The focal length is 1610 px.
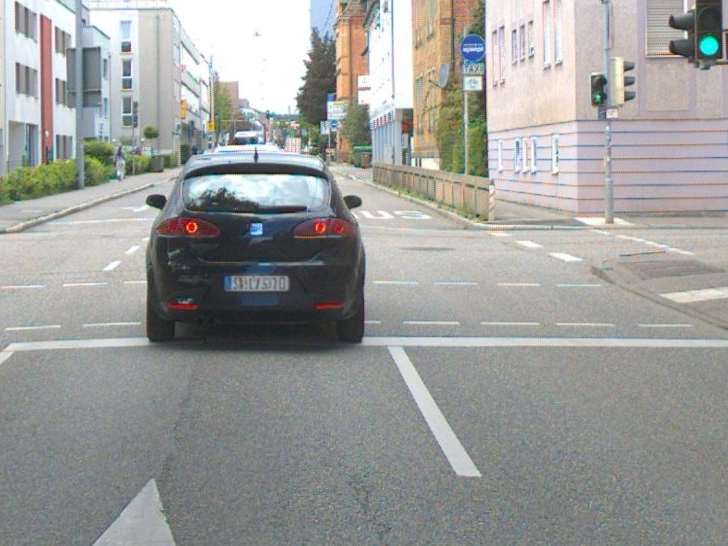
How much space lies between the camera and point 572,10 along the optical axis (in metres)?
32.0

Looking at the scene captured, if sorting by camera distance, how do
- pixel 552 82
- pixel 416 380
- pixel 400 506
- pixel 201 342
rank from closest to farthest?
pixel 400 506
pixel 416 380
pixel 201 342
pixel 552 82

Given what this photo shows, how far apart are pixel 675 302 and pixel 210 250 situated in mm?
6072

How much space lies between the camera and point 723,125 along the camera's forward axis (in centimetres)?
3200

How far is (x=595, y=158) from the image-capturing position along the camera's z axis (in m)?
31.9

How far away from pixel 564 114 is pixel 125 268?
49.7 feet

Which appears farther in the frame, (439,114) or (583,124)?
(439,114)

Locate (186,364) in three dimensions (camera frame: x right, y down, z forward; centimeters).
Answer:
(-126, 61, 1145)

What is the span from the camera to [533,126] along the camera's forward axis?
123 ft

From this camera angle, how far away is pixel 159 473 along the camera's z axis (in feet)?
25.2

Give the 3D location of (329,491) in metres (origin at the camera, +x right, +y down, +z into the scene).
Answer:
(-0.16, 0.95, 7.48)

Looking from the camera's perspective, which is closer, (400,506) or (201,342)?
(400,506)

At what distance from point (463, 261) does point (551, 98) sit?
554 inches

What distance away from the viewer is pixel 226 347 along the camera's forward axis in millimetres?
12347

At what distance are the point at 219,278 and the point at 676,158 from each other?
846 inches

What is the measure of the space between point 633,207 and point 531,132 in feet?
20.3

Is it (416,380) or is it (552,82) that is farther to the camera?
(552,82)

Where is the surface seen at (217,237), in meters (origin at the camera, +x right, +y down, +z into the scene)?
(-1.08, -0.25, 11.93)

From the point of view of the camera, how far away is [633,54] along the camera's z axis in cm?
3179

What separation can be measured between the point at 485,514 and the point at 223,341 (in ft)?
19.6

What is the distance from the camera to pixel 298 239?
11.9m

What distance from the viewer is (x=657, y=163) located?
31986 mm

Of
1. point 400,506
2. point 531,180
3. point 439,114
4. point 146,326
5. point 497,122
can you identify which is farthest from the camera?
point 439,114
